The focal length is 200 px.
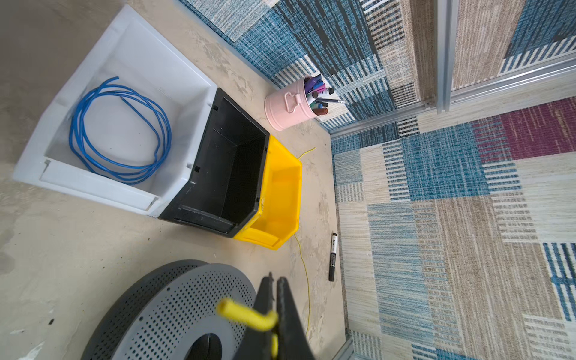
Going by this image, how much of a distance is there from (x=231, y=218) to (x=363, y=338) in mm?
705

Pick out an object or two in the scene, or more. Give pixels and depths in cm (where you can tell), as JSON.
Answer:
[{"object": "bent yellow stub", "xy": [247, 315], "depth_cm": 6.2}, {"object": "coiled blue cable", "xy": [120, 131]}]

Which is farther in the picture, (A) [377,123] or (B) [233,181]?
(A) [377,123]

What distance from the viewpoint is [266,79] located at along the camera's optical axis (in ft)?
1.830

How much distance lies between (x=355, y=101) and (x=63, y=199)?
0.748 metres

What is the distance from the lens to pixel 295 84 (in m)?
0.462

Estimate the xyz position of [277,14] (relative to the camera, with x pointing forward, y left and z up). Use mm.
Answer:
(419, -4, 310)

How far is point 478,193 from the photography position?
58.6 cm

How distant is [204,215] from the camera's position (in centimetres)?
28.4

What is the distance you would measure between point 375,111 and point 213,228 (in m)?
0.717

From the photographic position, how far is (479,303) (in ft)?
1.796

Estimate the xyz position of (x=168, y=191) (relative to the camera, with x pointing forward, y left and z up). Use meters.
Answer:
(0.236, 0.126, -0.019)

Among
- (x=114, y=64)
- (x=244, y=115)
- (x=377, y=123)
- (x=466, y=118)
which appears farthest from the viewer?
(x=377, y=123)

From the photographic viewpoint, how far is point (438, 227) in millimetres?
629

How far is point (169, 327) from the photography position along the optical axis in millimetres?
208

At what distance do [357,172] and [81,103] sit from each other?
810 millimetres

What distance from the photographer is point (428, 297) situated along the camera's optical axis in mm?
615

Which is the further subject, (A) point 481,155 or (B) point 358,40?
(A) point 481,155
